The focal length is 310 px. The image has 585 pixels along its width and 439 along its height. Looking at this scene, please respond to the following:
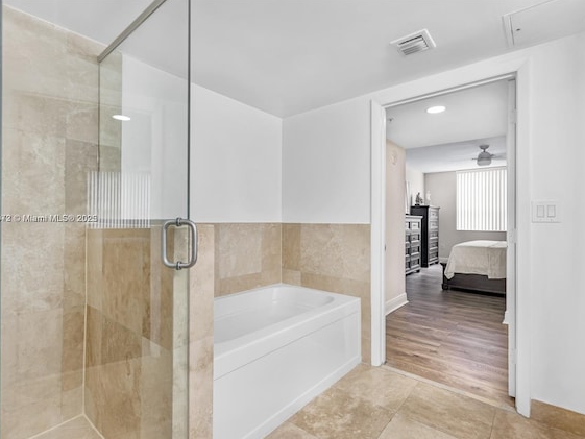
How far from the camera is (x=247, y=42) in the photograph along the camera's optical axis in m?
1.87

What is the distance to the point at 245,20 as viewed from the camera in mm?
1659

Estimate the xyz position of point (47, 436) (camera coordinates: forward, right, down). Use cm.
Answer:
(170, -130, 115)

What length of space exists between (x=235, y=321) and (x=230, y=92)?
191 centimetres

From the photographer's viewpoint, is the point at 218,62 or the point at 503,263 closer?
the point at 218,62

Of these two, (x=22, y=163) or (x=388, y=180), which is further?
(x=388, y=180)

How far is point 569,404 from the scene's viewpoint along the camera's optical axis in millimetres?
1732

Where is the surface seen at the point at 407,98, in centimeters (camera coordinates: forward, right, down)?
(239, 88, -93)

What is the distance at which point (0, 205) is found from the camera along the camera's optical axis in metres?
1.48

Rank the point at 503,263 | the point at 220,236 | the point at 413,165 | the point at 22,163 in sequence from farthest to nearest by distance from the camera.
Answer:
the point at 413,165 → the point at 503,263 → the point at 220,236 → the point at 22,163

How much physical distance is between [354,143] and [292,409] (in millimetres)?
2023

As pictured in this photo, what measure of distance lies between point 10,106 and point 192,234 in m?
1.14

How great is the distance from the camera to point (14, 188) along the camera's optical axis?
1581mm

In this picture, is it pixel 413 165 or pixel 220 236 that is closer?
pixel 220 236

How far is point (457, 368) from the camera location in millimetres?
2427

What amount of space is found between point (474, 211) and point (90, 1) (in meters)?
7.98

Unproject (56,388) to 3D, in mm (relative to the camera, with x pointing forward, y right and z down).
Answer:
(1747, -1291, 926)

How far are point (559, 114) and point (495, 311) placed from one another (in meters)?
2.93

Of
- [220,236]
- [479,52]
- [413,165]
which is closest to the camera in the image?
[479,52]

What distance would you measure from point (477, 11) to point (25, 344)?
2.84 meters

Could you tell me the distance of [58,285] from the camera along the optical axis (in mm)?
1782

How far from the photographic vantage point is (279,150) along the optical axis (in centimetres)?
324

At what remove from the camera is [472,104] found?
2.90m
